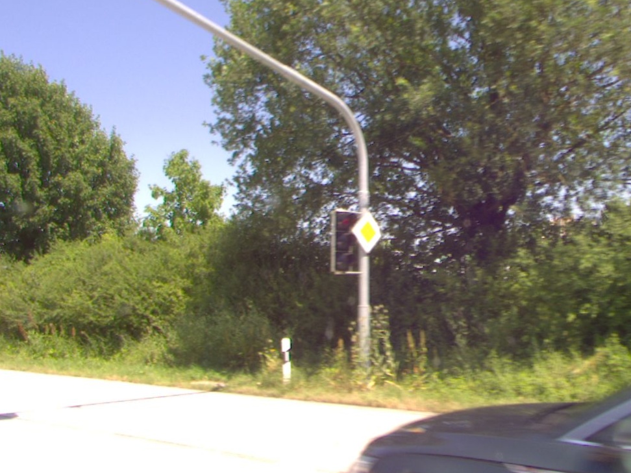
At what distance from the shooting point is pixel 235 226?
70.0ft

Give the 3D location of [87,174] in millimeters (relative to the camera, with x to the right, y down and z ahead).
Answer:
(-11298, -2925, 35050)

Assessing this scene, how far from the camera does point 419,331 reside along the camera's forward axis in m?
14.8

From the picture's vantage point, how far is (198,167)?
2590 cm

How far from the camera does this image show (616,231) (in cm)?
1178

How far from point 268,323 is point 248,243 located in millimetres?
4399

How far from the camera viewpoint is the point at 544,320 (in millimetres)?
12395

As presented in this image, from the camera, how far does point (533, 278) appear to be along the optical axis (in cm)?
1359

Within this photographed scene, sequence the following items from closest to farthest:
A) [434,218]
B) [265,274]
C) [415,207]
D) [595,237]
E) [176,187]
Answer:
[595,237]
[434,218]
[415,207]
[265,274]
[176,187]

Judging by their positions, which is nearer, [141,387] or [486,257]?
[141,387]

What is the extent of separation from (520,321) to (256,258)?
10557mm

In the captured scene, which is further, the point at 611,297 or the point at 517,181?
the point at 517,181

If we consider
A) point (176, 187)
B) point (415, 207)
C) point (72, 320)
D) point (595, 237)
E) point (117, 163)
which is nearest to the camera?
point (595, 237)

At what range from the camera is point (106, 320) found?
849 inches

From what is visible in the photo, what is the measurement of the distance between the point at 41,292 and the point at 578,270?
63.1 feet

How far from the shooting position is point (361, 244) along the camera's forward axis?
501 inches

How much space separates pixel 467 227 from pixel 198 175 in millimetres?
12314

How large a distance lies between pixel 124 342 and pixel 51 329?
4320mm

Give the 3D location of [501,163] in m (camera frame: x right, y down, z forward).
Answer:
(4.38, -1.66, 14.76)

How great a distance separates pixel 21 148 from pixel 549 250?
2758 cm

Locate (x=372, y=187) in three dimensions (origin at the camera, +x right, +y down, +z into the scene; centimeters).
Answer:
(165, -133, 1811)

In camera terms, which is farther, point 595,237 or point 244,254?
point 244,254

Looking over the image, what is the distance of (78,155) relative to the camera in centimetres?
3538
